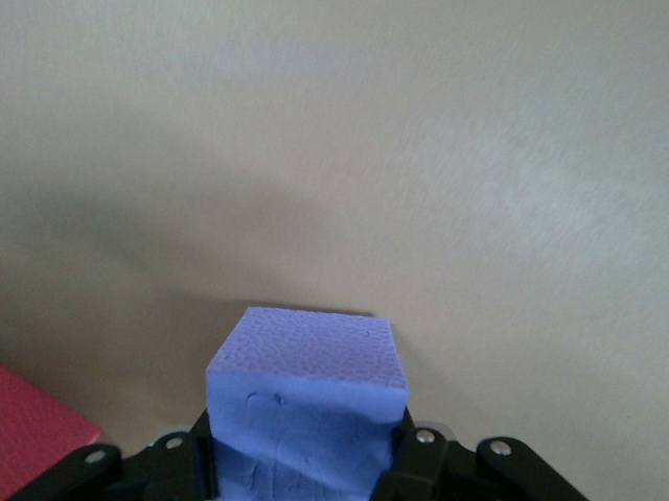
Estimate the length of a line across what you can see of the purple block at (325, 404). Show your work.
Physical span ≈ 5.5 cm
Edges: (208, 404), (406, 404)
Span in the image = 406 − 208 = 198 px
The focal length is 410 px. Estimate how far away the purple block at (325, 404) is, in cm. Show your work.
Depth = focal length × physical span / span in the image = 410 × 5.5 / 198 = 11.4 cm
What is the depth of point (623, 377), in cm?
18.4
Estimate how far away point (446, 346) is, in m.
0.182
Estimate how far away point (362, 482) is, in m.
0.116
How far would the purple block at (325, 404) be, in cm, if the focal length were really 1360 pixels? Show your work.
Depth = focal length × physical span / span in the image = 1360 × 5.5 / 198 = 37.8 cm
